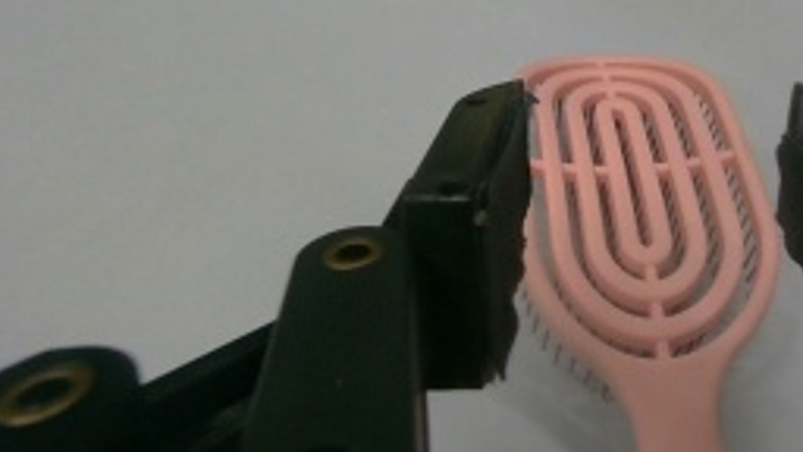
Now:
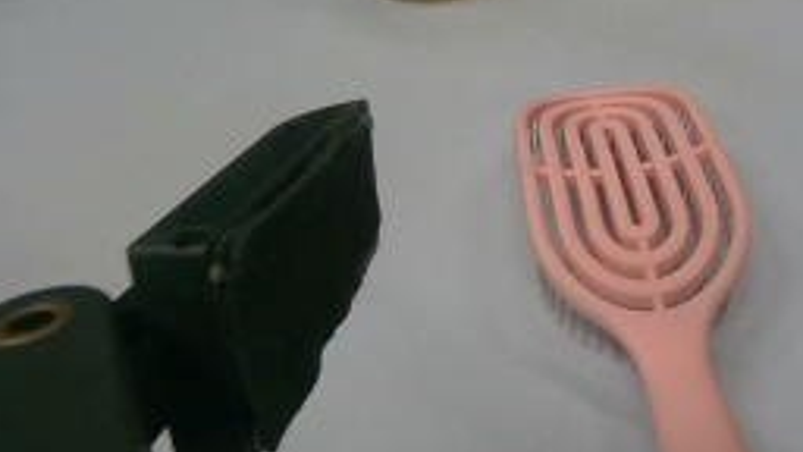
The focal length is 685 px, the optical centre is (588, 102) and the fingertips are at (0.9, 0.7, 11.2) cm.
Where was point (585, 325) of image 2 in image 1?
[572, 361]
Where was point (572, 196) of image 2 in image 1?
[571, 198]
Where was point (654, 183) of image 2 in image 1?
[668, 191]
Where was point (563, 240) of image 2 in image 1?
[554, 254]
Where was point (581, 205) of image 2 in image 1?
[581, 211]
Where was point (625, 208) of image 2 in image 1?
[632, 221]
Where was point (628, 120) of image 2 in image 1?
[642, 104]
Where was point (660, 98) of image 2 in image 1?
[679, 78]
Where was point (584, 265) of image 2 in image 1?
[578, 289]
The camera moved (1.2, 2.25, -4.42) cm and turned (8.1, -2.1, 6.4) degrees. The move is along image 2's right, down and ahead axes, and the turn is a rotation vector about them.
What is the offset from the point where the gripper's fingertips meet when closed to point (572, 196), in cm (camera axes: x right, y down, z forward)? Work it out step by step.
In image 1: (571, 198)
Lens distortion: small
Corrected for the turn = (571, 198) rotated by (-8.1, 2.1, -6.4) degrees = (613, 299)
Shift in y = 299 − 196 = 103 px
Pixels from centre = 299 − 102 = 197 px
Depth = (focal length × move down − pixels from centre × move ahead) / shift = (685 × 2.25 − 197 × (-4.42)) / 103 = (1541.25 − (-870.74)) / 103 = 2411.99 / 103 = 23.4 cm
Right of the camera = (x − centre x) × depth / focal length = (572 − 588) × 23.4 / 685 = -0.5 cm
Down from the camera = (y − centre y) × depth / focal length = (196 − 102) × 23.4 / 685 = 3.2 cm
Offset = (right, down, depth) − fingertips = (-0.5, 3.2, 23.4) − (0.9, 0.7, 11.2) = (-1.4, 2.5, 12.2) cm
Would closing now pinch that exact spot? no
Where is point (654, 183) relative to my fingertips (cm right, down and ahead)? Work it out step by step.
In image 1: (668, 191)
Lens distortion: small
Corrected for the turn = (668, 191) rotated by (-8.1, 2.1, -6.4) degrees = (711, 281)
Shift in y = 281 − 183 = 98 px
Pixels from centre = 281 − 102 = 179 px
Depth = (focal length × move down − pixels from centre × move ahead) / shift = (685 × 2.25 − 179 × (-4.42)) / 98 = (1541.25 − (-791.18)) / 98 = 2332.43 / 98 = 23.8 cm
Right of the camera = (x − centre x) × depth / focal length = (654 − 588) × 23.8 / 685 = 2.3 cm
Down from the camera = (y − centre y) × depth / focal length = (183 − 102) × 23.8 / 685 = 2.8 cm
Offset = (right, down, depth) − fingertips = (2.3, 2.8, 23.8) − (0.9, 0.7, 11.2) = (1.4, 2.1, 12.6) cm
Would closing now pinch that exact spot? no
